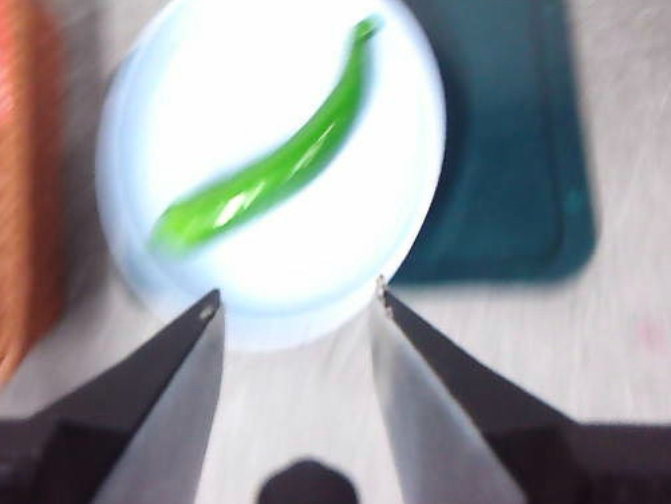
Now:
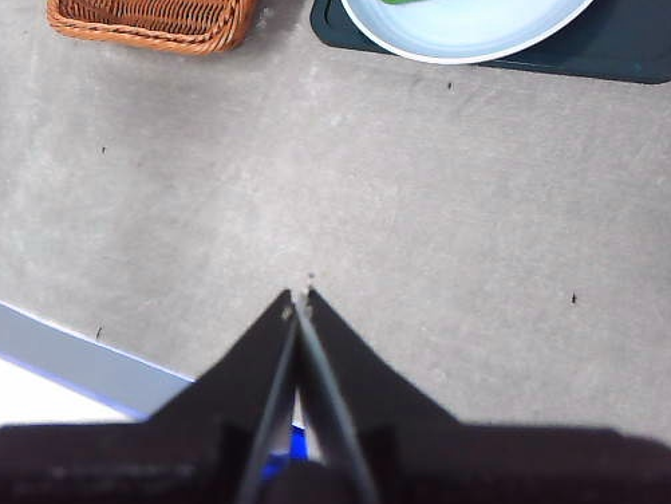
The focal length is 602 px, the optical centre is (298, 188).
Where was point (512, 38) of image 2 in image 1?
[351, 266]
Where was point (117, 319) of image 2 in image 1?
out of view
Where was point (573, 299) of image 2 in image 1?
out of view
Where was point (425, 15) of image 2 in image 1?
[244, 246]
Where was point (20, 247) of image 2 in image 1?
out of view
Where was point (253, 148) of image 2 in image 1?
hidden
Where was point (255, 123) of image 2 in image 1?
hidden
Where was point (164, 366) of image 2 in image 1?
out of view
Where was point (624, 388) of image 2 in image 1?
out of view
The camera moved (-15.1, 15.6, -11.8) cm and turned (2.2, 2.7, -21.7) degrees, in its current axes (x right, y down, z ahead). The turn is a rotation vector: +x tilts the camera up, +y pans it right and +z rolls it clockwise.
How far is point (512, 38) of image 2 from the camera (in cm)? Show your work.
Same point in image 1: (351, 266)
Lens distortion: small
With the camera's turn undone = (351, 266) rotated by (-2.2, -2.7, 21.7) degrees = (286, 298)
Parallax in y = 298 - 38 = 260 px
Pixels from centre = 298 - 188 = 110 px
Depth = (focal length · move down - pixels from centre · move ahead) / parallax = (602 · 15.6 - 110 · (-11.8)) / 260 = (9391.2 - (-1298)) / 260 = 10689.2 / 260 = 41.1 cm
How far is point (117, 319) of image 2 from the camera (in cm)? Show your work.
Same point in image 1: out of view, so can't triangulate
Depth ≈ 48.1 cm
